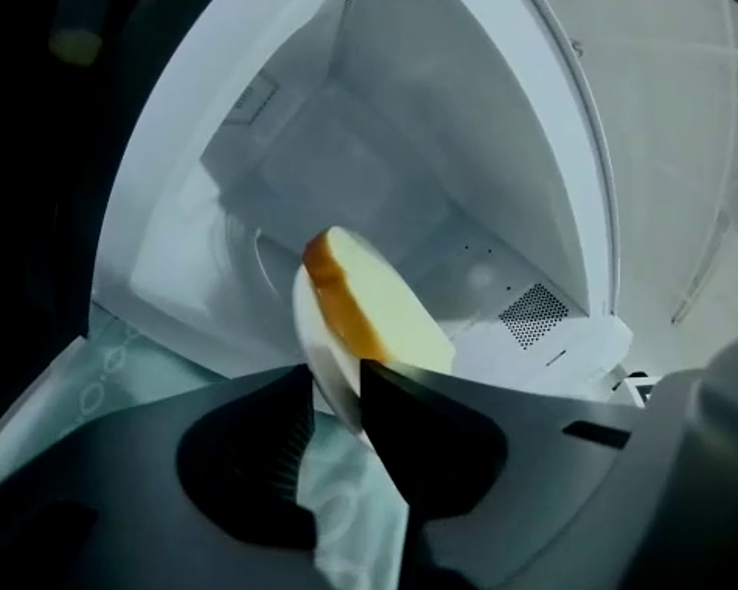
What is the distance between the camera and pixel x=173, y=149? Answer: 5.2 centimetres
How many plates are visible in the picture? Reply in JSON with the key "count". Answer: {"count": 1}
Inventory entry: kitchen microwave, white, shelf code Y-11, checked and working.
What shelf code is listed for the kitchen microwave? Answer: Shelf code Y-11
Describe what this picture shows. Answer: A gripper holds a white plate with a pale, brown-edged piece of food that looks like bread in front of an open white microwave.
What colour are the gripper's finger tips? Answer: The finger tips are black.
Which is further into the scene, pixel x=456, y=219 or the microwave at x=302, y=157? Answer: Pixel x=456, y=219
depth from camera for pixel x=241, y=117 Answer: 15.1 centimetres
